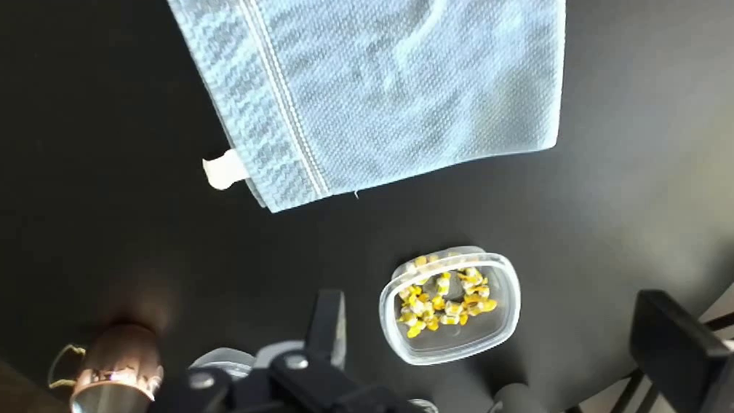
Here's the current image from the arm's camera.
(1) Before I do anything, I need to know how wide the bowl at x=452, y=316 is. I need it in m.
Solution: 0.189m.
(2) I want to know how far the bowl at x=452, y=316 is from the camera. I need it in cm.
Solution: 75.0cm.
